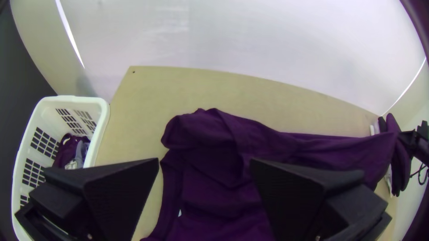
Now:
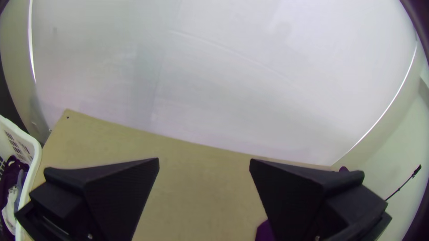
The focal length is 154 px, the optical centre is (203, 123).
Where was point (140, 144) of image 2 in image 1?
[216, 81]
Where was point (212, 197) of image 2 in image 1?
[288, 124]
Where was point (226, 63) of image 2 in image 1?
[279, 7]
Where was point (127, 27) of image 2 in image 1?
out of view
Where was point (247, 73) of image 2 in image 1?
[298, 16]
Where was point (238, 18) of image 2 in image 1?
out of view
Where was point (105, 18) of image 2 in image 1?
out of view
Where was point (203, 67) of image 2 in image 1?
[260, 11]
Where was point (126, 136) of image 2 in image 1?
[201, 76]
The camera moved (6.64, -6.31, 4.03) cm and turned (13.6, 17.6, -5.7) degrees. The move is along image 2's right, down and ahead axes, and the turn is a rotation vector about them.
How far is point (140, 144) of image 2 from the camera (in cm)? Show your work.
Match in image 1: (216, 81)
Lens distortion: too large to triangulate
Estimated depth ≈ 33.1 cm
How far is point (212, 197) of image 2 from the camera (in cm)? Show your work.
Match in image 1: (288, 124)
Lens distortion: too large to triangulate
Estimated depth ≈ 30.7 cm
